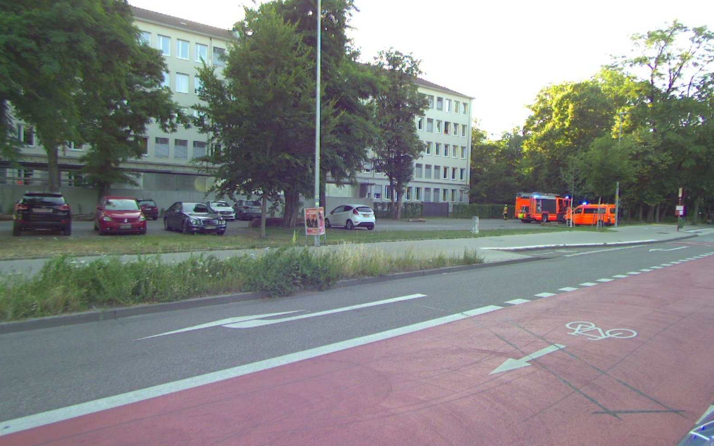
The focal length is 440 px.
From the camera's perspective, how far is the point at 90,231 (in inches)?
756

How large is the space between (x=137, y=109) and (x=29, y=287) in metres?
26.3

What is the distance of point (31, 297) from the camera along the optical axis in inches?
239

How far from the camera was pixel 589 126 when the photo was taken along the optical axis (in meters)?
56.6

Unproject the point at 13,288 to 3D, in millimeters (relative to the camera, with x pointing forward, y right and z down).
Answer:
(6088, -4777, 867)

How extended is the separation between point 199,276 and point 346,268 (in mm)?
3128

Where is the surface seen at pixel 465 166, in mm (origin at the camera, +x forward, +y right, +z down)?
(68121, 16529, -8282)

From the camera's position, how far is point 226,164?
1602cm

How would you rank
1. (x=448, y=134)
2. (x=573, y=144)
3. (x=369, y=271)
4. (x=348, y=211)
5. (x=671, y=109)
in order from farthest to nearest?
1. (x=448, y=134)
2. (x=573, y=144)
3. (x=671, y=109)
4. (x=348, y=211)
5. (x=369, y=271)

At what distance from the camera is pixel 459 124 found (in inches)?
2627

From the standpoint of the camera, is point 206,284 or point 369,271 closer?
point 206,284

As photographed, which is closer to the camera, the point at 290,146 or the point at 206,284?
the point at 206,284

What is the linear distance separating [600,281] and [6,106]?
16.1 meters

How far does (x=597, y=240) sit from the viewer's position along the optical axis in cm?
2155

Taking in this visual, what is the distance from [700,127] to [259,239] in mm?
50162

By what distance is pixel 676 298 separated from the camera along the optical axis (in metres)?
7.88

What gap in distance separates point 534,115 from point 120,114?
6142cm

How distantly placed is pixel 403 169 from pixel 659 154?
25.6 m

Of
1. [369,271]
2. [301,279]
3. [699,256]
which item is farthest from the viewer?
[699,256]

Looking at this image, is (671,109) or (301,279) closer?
(301,279)

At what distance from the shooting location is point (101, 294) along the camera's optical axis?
6.60 m

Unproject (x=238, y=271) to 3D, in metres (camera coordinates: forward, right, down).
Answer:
(8.18, -2.20, 0.86)

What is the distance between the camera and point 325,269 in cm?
903
